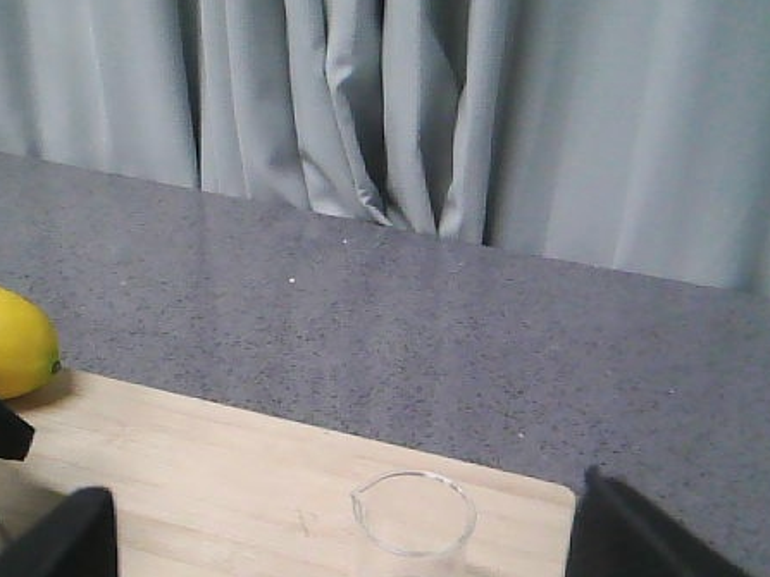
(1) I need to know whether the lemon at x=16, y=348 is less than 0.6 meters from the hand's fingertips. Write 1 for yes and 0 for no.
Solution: 1
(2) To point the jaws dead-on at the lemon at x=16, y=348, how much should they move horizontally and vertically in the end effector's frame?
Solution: 0.180 meters left and 0.108 meters down
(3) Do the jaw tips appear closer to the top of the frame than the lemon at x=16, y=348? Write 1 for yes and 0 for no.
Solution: 0
